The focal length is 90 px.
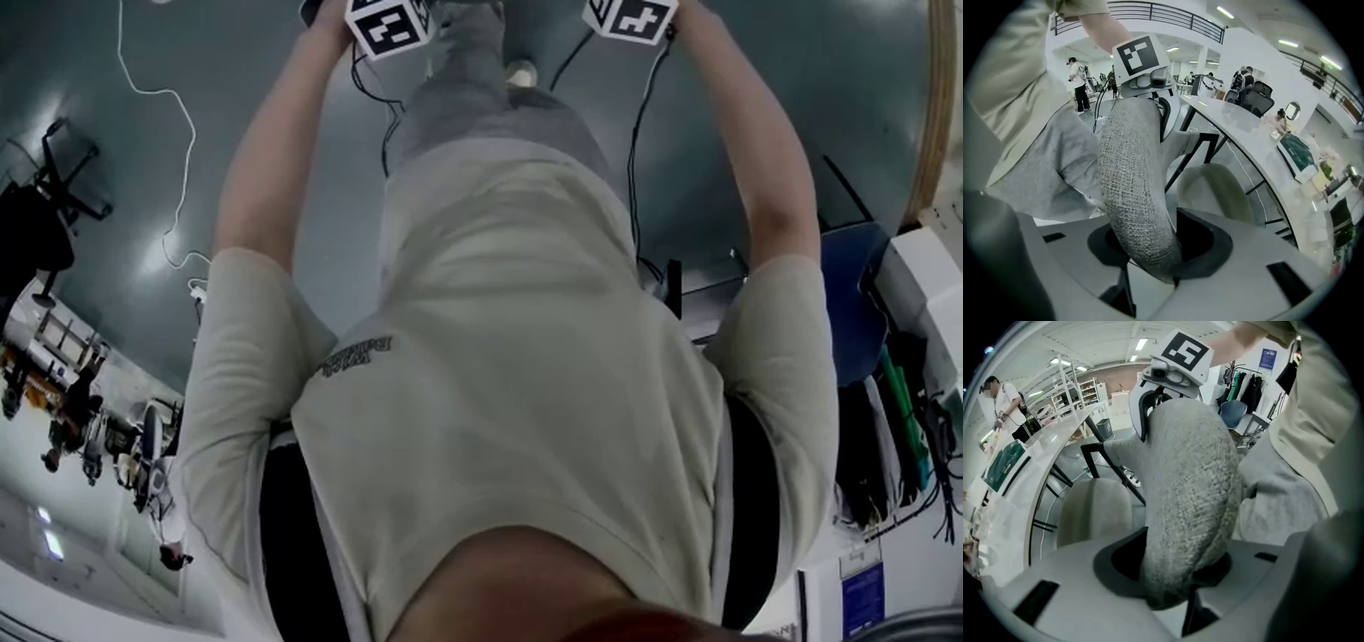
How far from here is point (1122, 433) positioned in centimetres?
160.4

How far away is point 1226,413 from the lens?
3.789ft

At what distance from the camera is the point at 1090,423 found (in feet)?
1.608

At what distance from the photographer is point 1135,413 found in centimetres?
14.0

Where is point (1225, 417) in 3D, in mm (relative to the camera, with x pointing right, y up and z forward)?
(1038, 1055, 1194)

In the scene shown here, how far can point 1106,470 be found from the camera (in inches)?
43.32

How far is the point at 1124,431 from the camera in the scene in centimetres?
165.7

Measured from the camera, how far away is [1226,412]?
45.39 inches

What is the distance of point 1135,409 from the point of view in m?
0.137

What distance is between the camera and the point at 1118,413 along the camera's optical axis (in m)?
3.272
